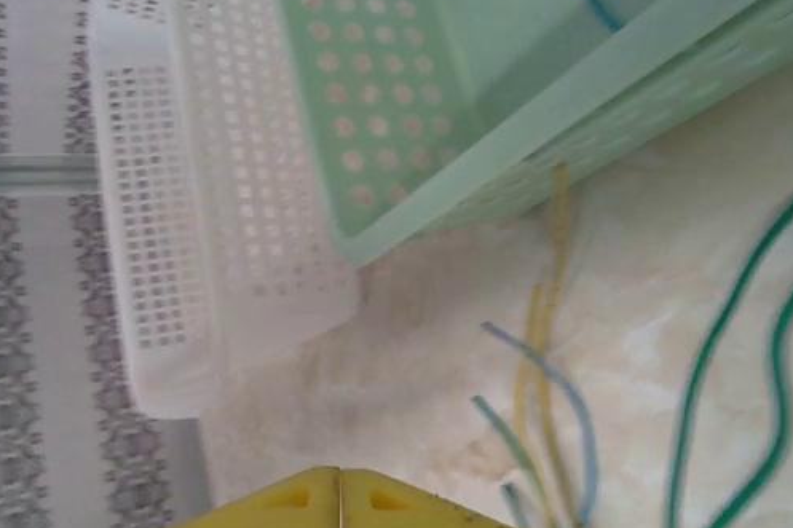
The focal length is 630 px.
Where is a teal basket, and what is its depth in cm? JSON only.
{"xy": [455, 64], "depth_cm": 28.0}
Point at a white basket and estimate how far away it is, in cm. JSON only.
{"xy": [232, 275], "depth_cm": 30.3}
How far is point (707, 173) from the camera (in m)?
0.19
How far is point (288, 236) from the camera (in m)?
0.34
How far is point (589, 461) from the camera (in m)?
0.24
